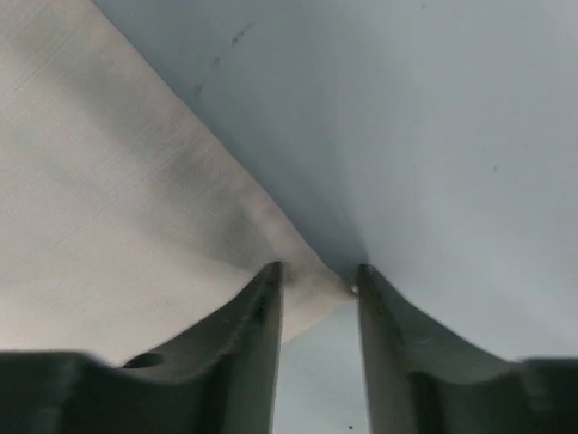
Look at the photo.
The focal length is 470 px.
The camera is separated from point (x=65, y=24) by 119 millimetres.
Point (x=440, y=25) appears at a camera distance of 109 millimetres.
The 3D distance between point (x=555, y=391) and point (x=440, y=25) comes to 98 millimetres.
